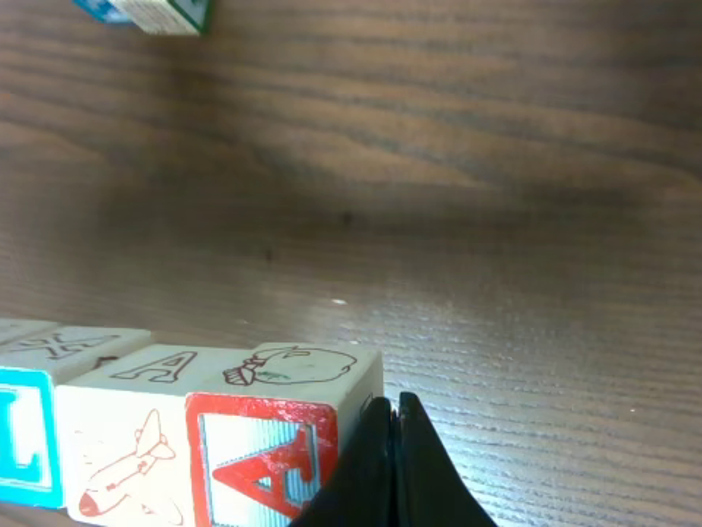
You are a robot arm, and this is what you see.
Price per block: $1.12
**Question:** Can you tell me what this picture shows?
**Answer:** A close-up view of white toy blocks with letters and drawings lined up on a brown wood-grain surface, with dark gripper tips at the bottom and part of another object at the top left.

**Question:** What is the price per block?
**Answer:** $1.12

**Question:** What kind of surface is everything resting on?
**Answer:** A dark brown wood-grain surface

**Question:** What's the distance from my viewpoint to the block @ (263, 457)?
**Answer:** 8.2 cm

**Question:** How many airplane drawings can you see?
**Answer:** There is one airplane drawing.

